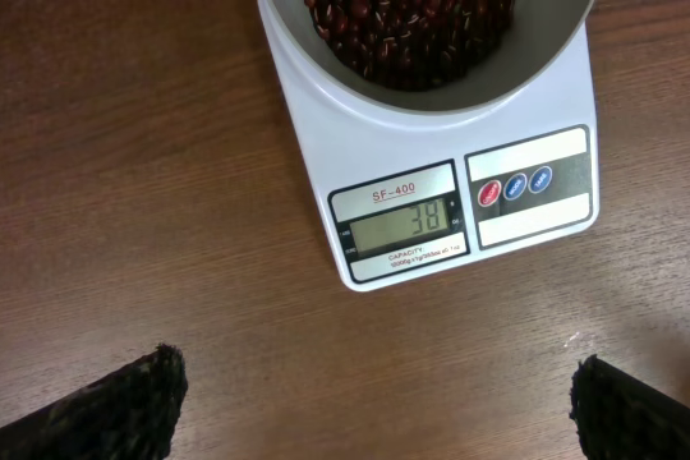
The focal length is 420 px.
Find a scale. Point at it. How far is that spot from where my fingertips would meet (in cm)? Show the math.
Where the fingertips would meet: at (382, 377), depth ≈ 9.5 cm
Scale: at (452, 184), depth ≈ 22.0 cm
Ahead = object depth − fingertip depth = 22.0 − 9.5 = 12.5 cm
Right of the fingertips ≈ 3.6 cm
Down from the fingertips ≈ -5.8 cm
Total distance = √(ahead² + right² + down²) = √(12.5² + 3.6² + (-5.8)²) = 14.2 cm
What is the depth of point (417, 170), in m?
0.21
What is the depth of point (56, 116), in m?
0.21
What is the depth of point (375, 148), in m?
0.21
